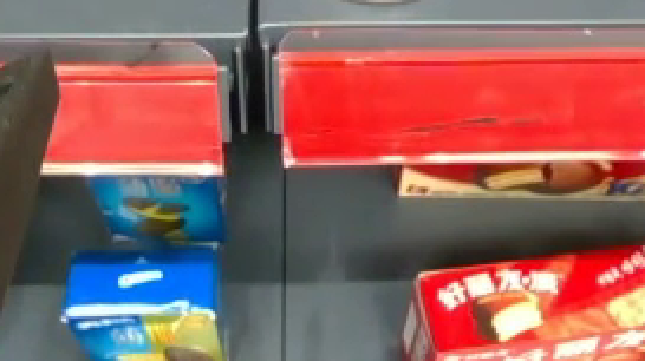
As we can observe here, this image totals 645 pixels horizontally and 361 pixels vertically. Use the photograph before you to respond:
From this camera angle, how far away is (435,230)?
0.694 m

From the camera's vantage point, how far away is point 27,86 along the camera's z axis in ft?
0.355

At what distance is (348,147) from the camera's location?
0.865ft

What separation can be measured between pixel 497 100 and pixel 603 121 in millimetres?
38

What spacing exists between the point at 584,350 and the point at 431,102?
1.155ft

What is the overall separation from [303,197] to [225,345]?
0.165 m

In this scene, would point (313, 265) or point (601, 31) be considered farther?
point (313, 265)

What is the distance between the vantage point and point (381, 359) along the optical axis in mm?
637

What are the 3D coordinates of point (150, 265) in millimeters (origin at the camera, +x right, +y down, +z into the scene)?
(-118, 57, 535)

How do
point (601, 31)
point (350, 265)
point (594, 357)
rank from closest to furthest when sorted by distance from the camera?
point (601, 31), point (594, 357), point (350, 265)

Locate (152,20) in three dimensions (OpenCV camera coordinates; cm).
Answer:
(-5.7, -5.3, 25.3)

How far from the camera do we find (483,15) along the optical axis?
248mm

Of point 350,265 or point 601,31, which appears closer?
point 601,31

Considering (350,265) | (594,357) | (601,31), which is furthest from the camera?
(350,265)

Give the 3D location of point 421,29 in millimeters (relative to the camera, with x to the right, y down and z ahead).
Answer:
(32, -49, 247)

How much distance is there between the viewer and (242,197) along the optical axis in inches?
27.96

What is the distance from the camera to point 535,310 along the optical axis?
1.738 ft

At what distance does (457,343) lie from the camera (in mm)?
521

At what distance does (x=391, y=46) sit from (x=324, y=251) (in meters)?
0.448

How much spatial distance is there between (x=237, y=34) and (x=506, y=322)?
1.130ft

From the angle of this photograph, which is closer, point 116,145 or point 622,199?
point 116,145

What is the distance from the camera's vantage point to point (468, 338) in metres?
0.522
